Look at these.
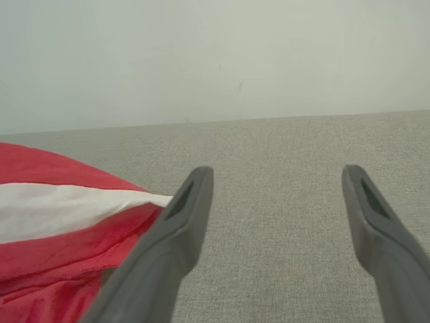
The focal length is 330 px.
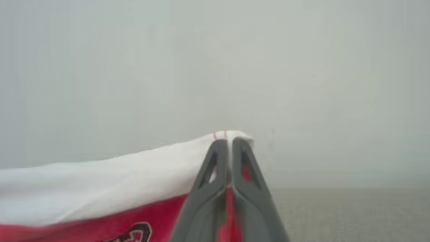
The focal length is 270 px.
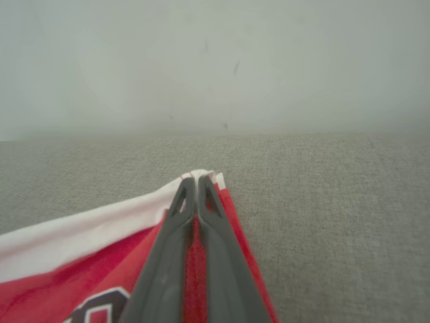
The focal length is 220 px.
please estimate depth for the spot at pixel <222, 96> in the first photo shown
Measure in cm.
58.9 cm.
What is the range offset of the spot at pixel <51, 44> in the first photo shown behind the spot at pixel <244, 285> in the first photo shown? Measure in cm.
39.3 cm, approximately.
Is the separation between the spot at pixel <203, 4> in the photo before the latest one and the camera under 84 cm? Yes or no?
Yes
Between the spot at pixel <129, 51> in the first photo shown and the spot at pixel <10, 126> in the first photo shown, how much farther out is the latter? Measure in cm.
Approximately 16.0 cm.
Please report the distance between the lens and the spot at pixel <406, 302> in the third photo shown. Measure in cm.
Around 7.9 cm.
